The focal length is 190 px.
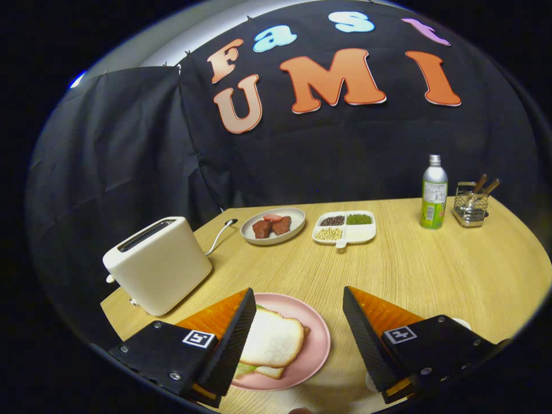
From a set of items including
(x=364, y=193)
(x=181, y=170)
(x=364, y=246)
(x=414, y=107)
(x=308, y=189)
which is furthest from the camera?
(x=181, y=170)

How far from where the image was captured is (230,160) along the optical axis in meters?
1.03

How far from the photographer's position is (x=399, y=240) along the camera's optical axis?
0.34 m

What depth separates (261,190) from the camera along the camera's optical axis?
1.01 meters

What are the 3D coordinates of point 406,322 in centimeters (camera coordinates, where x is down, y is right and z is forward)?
(7.3, 6.9, 6.5)

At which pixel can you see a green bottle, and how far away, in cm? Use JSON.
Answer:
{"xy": [434, 193], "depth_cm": 28.6}

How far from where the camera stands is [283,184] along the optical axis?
90.1cm

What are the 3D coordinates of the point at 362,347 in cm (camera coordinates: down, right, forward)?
(9.1, 4.5, 6.9)

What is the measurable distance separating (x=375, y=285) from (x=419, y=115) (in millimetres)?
625

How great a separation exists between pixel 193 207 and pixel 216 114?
65.0cm

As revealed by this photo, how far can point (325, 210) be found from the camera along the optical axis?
0.61m

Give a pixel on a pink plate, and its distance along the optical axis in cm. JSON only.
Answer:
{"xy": [315, 344], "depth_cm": 17.3}

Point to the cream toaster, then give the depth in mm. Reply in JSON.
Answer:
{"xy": [157, 264], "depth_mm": 286}

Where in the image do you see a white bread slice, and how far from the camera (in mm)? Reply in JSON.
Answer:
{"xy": [272, 341], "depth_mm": 185}

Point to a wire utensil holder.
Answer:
[470, 203]

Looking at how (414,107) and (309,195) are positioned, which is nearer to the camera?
(414,107)

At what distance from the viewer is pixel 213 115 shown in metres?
0.92

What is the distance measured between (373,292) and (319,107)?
2.274 ft

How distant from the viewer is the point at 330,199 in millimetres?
781

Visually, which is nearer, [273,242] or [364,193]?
[273,242]

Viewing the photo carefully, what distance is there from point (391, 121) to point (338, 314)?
2.175 ft

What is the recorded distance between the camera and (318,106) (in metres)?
0.60
